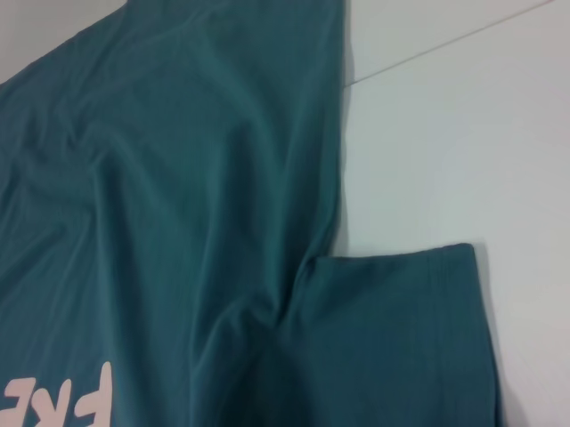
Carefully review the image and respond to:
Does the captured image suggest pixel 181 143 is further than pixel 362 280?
Yes

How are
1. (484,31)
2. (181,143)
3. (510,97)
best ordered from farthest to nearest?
(181,143), (484,31), (510,97)

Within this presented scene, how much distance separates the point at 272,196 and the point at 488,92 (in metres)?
0.13

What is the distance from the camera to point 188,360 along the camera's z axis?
0.29 meters

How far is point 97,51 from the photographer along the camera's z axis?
60.1 centimetres

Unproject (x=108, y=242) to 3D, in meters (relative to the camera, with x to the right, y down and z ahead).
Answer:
(-0.132, 0.019, 0.394)

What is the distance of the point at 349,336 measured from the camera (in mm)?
249

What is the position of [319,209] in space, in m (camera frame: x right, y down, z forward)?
(0.016, -0.004, 0.298)

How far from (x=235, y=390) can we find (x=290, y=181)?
126 millimetres

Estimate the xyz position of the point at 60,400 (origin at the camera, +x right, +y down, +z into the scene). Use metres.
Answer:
(-0.140, 0.113, 0.332)

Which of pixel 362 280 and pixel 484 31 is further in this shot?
pixel 484 31

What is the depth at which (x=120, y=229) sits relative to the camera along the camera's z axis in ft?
1.29

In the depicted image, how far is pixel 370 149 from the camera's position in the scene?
30.8cm

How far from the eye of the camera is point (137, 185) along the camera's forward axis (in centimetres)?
41.4

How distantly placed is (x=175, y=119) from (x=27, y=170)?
0.19 meters

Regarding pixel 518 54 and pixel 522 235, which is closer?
pixel 522 235

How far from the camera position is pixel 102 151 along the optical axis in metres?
0.47

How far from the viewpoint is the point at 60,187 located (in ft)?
1.57

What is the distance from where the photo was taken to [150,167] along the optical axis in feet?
1.37

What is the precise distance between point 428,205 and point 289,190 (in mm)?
87

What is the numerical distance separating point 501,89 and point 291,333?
0.17 metres

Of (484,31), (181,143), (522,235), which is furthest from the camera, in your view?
(181,143)

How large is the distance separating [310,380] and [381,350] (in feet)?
0.12
